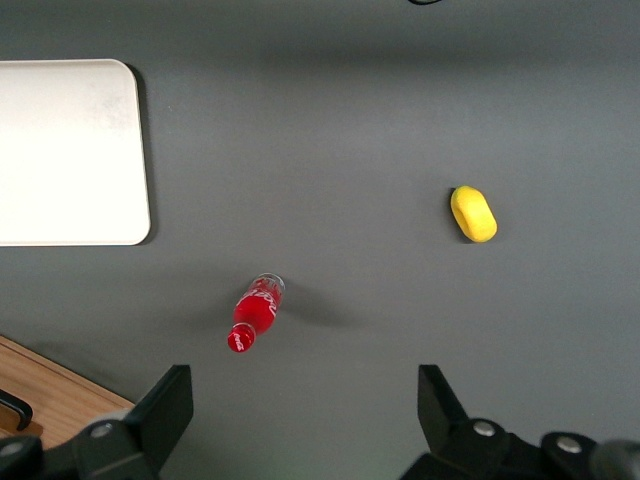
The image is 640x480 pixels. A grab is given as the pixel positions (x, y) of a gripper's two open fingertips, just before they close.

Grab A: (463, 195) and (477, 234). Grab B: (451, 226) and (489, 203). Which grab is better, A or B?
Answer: B

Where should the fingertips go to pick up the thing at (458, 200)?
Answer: [[450, 224], [489, 204]]

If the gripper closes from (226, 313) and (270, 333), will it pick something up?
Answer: Yes

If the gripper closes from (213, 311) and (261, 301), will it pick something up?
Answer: No

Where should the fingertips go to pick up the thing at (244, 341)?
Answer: [[226, 320], [264, 339]]

